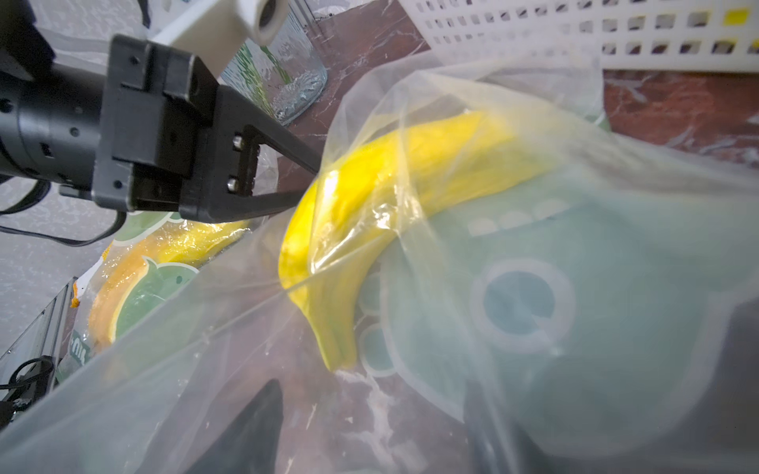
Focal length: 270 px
the bag @ [512, 262] sideways distance from gripper (mm)	right 67
left/right shift for the white basket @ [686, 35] (mm)	right 149
remaining stroke from the jaw tips to the white basket (mm)	93
